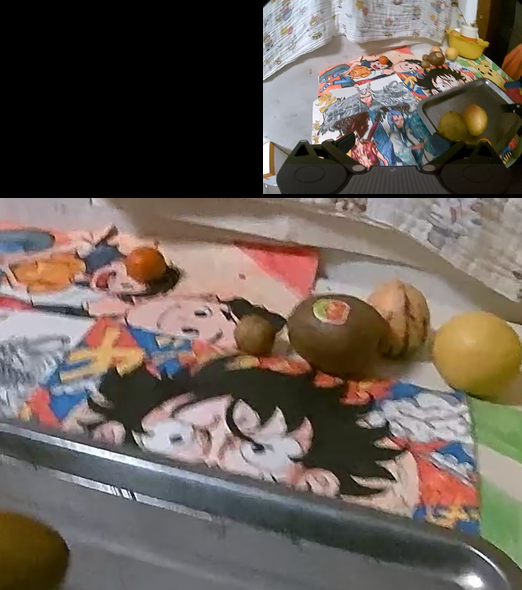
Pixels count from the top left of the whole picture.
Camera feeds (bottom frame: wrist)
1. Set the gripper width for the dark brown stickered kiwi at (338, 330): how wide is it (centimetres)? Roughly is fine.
It measures about 6 cm.
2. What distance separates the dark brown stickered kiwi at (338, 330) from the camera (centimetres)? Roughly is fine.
The depth is 34 cm.
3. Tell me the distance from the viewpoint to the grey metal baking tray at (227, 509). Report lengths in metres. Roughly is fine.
That's 0.26 m.
